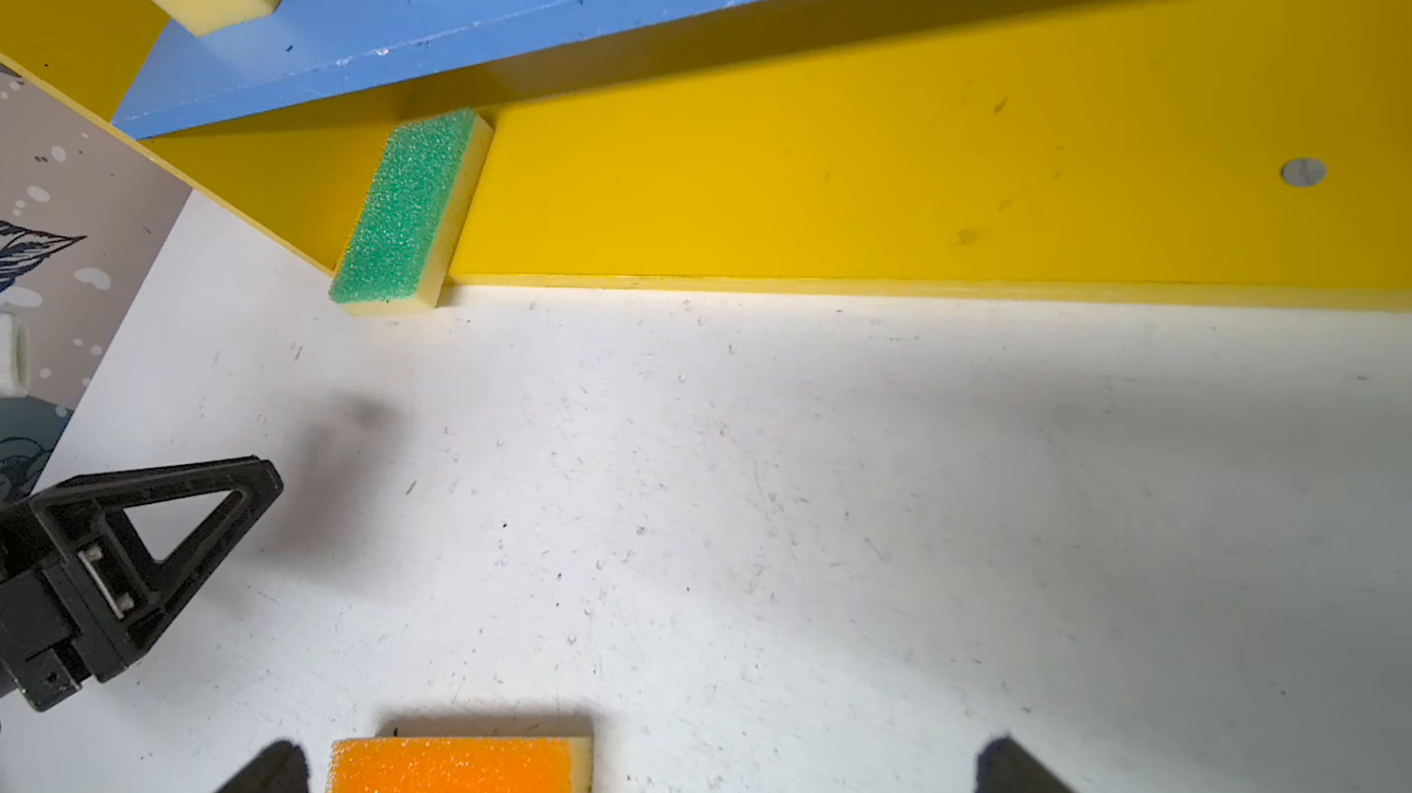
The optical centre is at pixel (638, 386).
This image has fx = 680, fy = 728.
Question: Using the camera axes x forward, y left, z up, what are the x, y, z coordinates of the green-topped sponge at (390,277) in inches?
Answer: (14.3, 5.4, 2.2)

